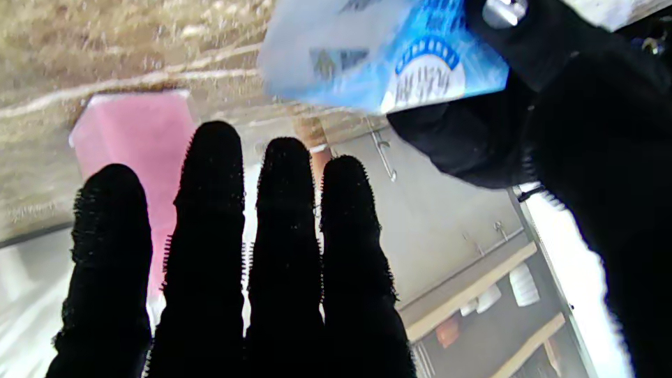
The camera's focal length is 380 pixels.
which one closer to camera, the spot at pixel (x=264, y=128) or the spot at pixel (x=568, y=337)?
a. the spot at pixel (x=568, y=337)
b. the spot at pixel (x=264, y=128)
b.
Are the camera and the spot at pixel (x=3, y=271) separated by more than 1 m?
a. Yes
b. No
b.
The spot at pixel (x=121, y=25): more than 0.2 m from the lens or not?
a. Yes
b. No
b.
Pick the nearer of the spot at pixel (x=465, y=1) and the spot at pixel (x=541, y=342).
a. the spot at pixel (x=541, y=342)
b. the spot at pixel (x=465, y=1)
b.
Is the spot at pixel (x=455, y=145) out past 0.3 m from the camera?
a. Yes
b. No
b.
